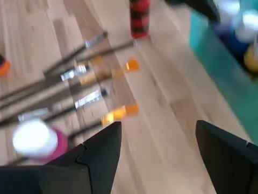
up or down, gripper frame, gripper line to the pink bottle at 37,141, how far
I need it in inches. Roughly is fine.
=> Down 1 in
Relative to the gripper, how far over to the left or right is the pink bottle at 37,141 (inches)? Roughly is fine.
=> Left 4 in
